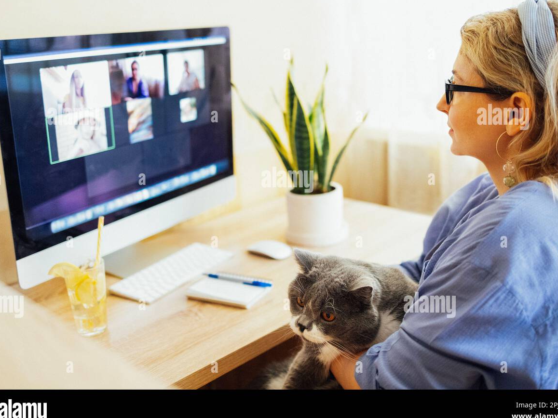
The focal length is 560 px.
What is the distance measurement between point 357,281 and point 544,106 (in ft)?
1.47

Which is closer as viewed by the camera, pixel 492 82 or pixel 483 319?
pixel 483 319

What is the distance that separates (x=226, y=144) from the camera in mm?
1694

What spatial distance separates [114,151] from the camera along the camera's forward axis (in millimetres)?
1371

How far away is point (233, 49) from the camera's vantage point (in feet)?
6.17

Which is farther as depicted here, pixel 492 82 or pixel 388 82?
pixel 388 82

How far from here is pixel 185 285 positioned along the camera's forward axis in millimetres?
1432

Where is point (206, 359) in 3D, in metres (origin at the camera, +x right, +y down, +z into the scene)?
(-0.14, 0.30, 1.12)

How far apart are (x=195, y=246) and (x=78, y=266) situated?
0.38 m

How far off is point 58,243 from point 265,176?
0.97 meters

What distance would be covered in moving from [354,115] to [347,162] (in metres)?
0.21

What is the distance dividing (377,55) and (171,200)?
41.3 inches

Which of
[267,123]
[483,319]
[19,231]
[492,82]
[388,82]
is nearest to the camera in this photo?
[483,319]

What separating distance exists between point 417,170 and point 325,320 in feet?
4.07

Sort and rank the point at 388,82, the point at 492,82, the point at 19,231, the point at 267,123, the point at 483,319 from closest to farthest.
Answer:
the point at 483,319, the point at 492,82, the point at 19,231, the point at 267,123, the point at 388,82

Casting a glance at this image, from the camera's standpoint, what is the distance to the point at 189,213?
5.28 feet

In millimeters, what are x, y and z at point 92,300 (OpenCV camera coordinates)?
(-388, 192, 1186)

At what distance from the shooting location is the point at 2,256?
1404mm

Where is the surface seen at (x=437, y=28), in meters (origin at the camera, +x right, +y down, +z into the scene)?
(0.55, -0.62, 1.93)

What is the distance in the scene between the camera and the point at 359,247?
5.36 feet

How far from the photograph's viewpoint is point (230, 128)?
1.69m

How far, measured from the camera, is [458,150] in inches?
43.3
